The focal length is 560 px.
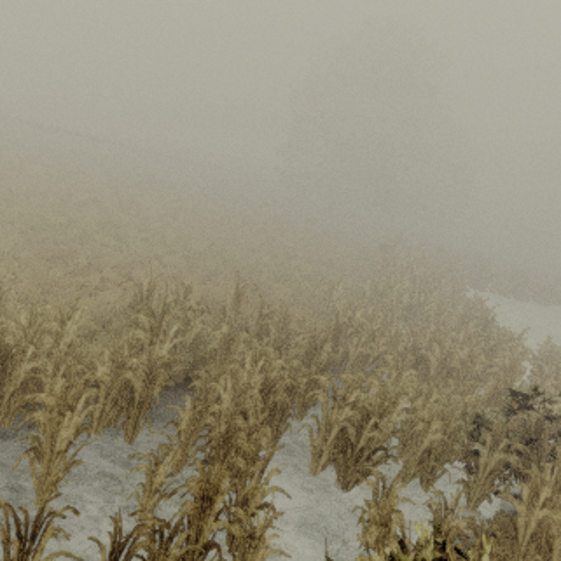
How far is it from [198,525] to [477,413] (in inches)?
275

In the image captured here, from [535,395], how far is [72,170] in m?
27.7

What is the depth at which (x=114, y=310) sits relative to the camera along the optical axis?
12502 mm

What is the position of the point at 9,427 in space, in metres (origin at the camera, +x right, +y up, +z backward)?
(-4.06, -2.17, -8.37)

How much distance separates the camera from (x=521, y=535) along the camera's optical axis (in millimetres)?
7949

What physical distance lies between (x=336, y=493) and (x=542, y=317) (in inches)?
1261

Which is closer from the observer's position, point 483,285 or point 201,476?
point 201,476

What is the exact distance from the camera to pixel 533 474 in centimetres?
806

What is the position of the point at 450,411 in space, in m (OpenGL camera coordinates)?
(3.12, -2.40, -10.58)

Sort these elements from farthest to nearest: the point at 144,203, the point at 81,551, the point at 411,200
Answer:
the point at 411,200, the point at 144,203, the point at 81,551

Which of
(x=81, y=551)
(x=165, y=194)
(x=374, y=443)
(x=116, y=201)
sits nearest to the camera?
(x=81, y=551)

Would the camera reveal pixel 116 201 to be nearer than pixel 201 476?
No

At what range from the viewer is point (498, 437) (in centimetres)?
984

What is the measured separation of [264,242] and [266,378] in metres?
19.9

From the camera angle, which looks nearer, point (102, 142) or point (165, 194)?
point (165, 194)

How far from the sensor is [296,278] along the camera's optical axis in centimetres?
2218

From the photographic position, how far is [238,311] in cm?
1297

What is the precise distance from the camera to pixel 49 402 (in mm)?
6631
